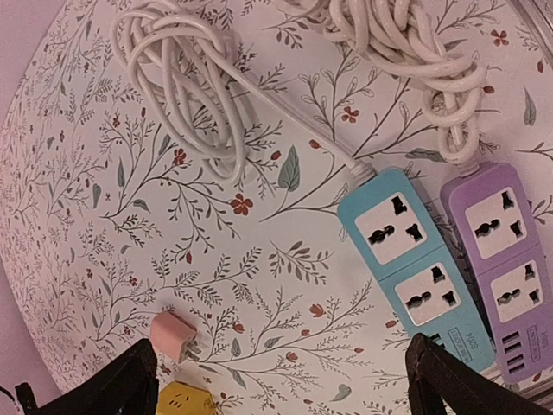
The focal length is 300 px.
camera-to-pixel (x=322, y=139) distance:
19.7 cm
pixel (x=120, y=175) vs pixel (x=487, y=161) depth delta:
13.0 cm
depth to pixel (x=408, y=89):
17.5 cm
distance camera to pixel (x=416, y=307):
16.5 cm
pixel (x=415, y=230) depth from viewpoint:
16.4 cm
estimated depth of pixel (x=493, y=331):
14.5 cm
